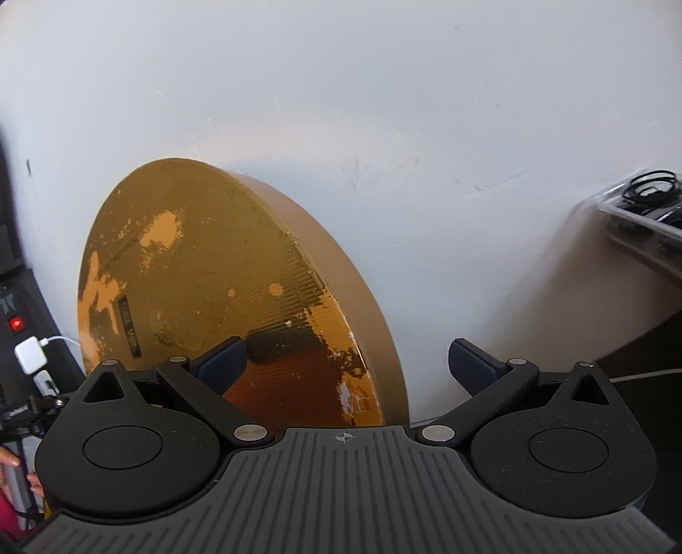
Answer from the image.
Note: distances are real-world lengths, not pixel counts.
### how far away is the spot at 211,38 from the spot at 140,467
No need to be exact.
about 304 millimetres

### How far does the camera sit from the spot at 140,467? No need to be exact.
about 42 millimetres

### Straight-line distance, the spot at 303,420 to the spot at 551,115? No need to be exact.
about 259 millimetres

### Tell me how far into the scene the spot at 551,115 sits, measured from the camera. No need to be exact.
about 179 millimetres

### How far are the spot at 403,130 and the spot at 561,111 from each other? No need to be exact.
about 125 millimetres

### Guess how far the spot at 303,420 is from the lens. No need to be exact.
about 151 millimetres

